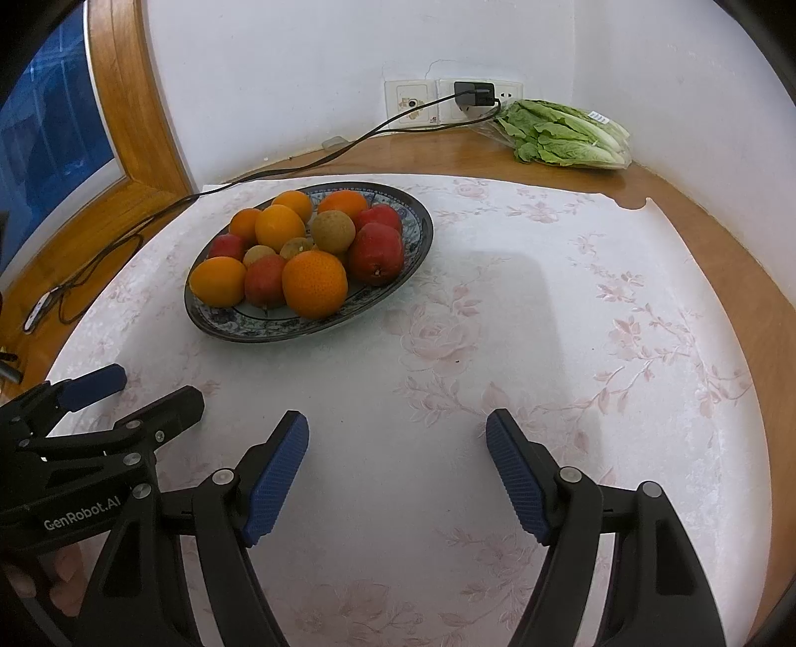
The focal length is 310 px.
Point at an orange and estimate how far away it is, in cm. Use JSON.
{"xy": [313, 277], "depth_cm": 13.8}
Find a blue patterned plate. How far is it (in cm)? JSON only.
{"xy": [247, 324], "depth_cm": 16.0}
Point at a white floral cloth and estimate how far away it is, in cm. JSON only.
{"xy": [570, 311], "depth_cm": 15.5}
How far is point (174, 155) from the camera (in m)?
0.306
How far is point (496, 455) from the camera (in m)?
0.104
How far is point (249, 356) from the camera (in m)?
0.156
